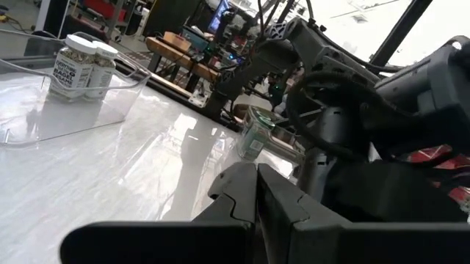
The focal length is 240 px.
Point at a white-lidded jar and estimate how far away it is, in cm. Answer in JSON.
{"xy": [76, 55], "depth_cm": 40.2}
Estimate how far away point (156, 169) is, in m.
0.396
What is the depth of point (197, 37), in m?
2.615
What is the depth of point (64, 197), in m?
0.266
